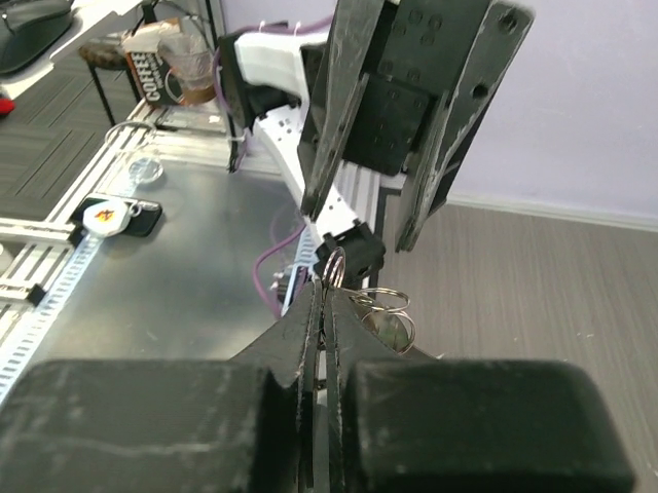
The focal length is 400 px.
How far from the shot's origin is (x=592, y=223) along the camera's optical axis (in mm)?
757

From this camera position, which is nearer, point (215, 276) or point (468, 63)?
point (468, 63)

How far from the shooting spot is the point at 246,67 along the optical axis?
0.49 m

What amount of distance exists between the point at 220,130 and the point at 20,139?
1.81m

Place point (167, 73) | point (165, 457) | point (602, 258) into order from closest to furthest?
point (165, 457) → point (602, 258) → point (167, 73)

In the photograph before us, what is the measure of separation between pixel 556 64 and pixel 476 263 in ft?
1.11

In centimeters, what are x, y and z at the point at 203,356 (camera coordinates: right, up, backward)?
(-18.2, -15.9, -57.3)

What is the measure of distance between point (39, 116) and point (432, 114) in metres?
2.63

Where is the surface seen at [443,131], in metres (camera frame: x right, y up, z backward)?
(0.051, 0.052, -0.183)

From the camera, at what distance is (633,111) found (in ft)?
2.17

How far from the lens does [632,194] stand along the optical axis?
31.32 inches

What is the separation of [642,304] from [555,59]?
1.374 feet

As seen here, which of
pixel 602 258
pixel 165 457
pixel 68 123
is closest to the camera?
pixel 165 457

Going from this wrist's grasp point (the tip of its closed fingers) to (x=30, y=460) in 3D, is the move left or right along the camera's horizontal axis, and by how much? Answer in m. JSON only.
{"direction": "left", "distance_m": 0.019}

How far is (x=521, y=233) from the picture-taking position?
0.73 meters

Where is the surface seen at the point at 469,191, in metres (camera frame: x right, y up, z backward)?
(0.289, 0.114, -0.838)

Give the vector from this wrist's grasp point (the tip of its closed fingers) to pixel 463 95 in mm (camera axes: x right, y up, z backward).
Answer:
(64, 88, -36)

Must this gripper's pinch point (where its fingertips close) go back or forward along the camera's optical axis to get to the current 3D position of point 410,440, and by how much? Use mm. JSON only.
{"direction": "back", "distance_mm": 115}

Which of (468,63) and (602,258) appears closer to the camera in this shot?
(468,63)

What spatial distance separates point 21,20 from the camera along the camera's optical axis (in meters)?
0.37

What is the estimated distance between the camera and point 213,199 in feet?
2.50

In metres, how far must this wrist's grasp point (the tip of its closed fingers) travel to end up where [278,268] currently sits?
0.53

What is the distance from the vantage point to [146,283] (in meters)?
0.64

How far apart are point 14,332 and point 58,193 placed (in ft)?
4.92

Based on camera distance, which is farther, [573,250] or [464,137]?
[573,250]

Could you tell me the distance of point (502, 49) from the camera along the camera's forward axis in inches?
7.21

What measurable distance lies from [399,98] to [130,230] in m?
0.61
